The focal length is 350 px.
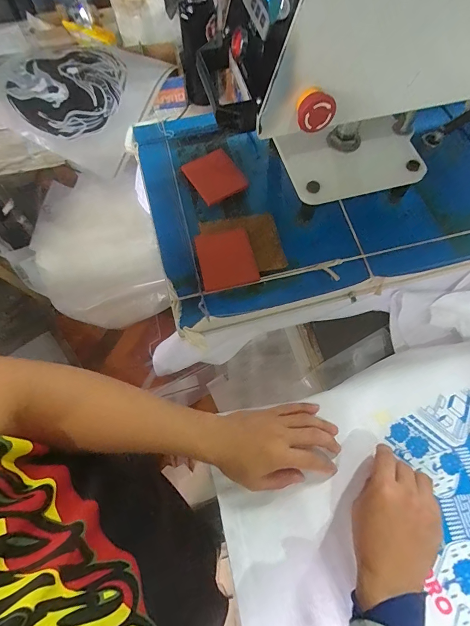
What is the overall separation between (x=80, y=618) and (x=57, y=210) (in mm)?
1335

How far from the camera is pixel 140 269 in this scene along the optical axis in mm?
1191

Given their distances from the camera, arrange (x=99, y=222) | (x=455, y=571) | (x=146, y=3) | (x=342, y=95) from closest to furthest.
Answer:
(x=342, y=95) → (x=455, y=571) → (x=146, y=3) → (x=99, y=222)

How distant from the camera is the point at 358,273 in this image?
491mm

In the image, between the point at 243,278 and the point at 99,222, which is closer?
the point at 243,278

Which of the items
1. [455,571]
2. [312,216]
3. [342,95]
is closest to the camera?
[342,95]

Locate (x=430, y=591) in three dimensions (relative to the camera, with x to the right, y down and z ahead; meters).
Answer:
(0.216, 0.307, 0.384)

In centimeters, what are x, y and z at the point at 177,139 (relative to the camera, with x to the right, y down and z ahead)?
(-10.1, -30.5, 61.1)

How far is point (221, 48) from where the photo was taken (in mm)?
414

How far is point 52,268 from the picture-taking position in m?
1.228

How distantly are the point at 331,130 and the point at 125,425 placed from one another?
48.5 centimetres

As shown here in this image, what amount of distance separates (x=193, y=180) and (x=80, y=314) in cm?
81.5

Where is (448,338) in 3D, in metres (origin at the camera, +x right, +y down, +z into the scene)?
(0.357, 0.042, 0.582)

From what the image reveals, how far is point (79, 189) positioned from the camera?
1.279 metres

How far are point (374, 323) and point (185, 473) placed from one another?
3.078 ft

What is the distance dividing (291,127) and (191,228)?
0.674 feet

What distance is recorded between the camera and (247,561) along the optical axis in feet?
1.354

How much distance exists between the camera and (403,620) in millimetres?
296

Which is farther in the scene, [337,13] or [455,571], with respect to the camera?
[455,571]

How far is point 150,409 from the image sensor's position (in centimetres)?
38.5

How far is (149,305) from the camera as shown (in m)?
1.269

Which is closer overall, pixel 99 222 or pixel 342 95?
pixel 342 95

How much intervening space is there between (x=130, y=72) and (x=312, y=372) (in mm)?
837
